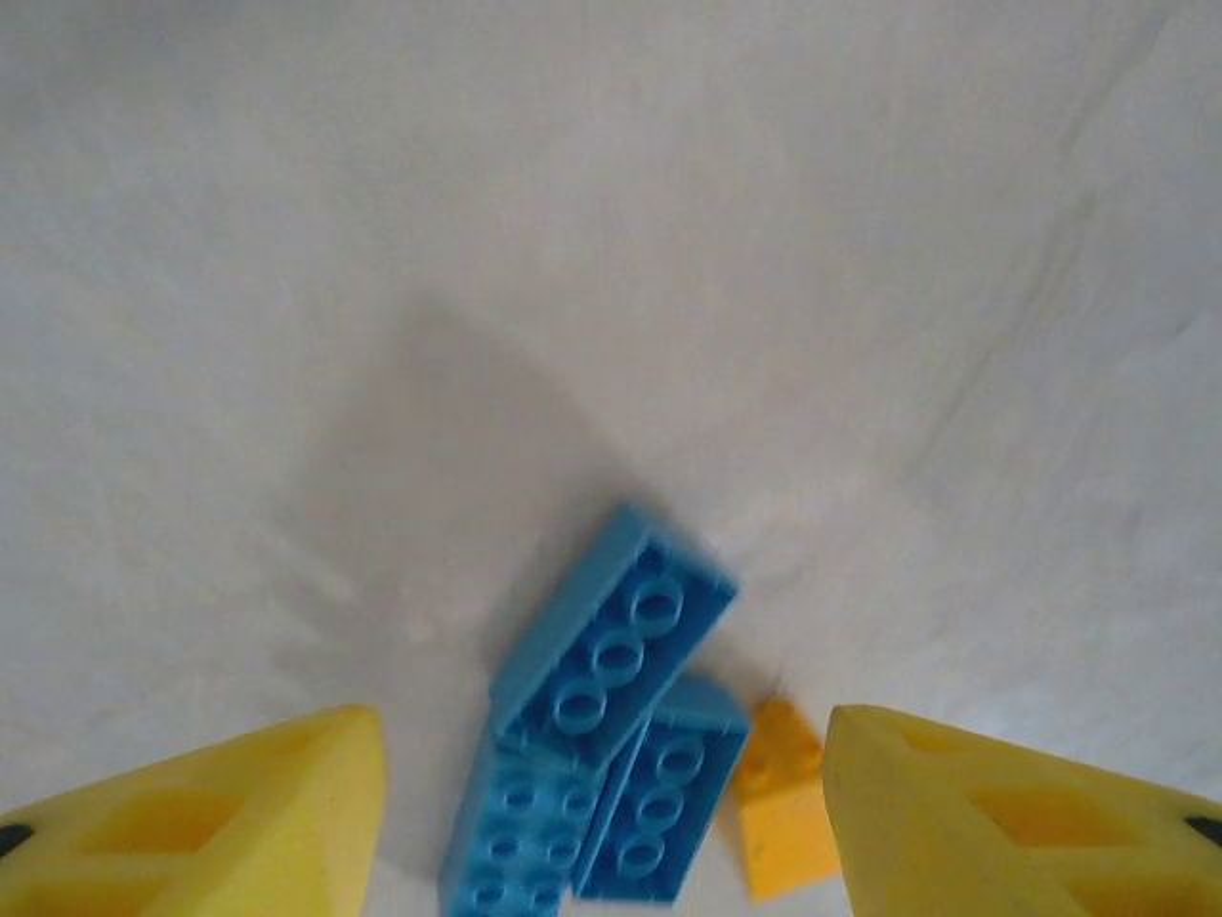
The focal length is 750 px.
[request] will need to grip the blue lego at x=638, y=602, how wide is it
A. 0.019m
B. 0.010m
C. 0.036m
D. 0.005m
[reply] C. 0.036m
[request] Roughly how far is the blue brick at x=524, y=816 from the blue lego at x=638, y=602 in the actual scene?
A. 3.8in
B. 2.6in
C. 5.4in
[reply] B. 2.6in
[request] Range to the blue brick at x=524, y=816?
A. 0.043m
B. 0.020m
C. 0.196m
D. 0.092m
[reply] C. 0.196m
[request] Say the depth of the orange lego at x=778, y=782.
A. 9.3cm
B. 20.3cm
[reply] B. 20.3cm
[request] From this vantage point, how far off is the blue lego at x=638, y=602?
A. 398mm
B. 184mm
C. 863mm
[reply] B. 184mm
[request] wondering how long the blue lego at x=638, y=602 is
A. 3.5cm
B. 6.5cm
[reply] B. 6.5cm
